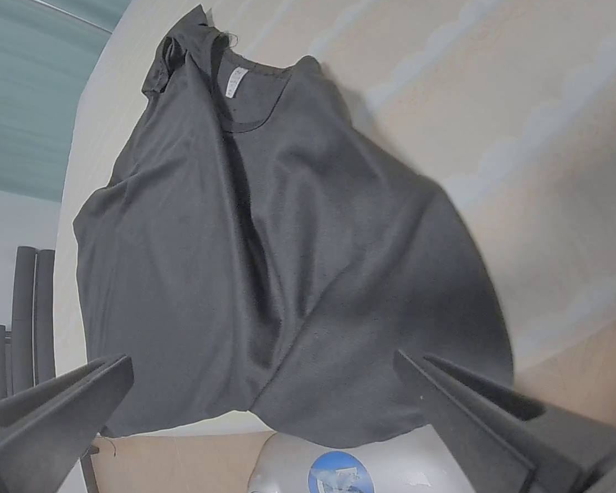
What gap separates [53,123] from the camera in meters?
1.292

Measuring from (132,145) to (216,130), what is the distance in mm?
241

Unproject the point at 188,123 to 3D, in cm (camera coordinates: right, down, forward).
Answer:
(-12.7, -13.3, 27.4)

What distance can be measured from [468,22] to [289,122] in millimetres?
131

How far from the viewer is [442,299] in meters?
0.127

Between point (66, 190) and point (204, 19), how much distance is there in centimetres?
88.7

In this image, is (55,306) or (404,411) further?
(55,306)

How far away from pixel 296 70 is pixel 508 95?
0.133 metres

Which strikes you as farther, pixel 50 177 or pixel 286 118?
pixel 50 177

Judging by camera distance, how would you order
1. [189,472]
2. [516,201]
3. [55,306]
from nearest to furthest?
[516,201] → [55,306] → [189,472]

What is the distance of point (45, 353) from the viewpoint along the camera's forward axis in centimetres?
142.6

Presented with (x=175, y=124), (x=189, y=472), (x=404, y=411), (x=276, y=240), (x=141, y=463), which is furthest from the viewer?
(x=141, y=463)

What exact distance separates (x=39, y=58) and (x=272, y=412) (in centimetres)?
194.5

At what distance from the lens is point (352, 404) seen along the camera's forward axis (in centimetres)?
15.1

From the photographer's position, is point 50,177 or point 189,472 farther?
point 50,177

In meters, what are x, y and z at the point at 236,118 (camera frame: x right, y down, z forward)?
(-0.060, -0.112, 0.230)

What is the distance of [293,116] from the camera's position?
186 mm

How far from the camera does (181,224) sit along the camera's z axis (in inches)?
10.04

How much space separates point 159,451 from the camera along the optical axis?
96.9 cm

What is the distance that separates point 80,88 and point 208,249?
185.5 cm

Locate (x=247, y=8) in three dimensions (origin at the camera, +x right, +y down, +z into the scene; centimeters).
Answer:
(-5.7, -26.2, 24.7)

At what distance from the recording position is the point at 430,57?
0.141 metres

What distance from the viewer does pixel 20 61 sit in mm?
856
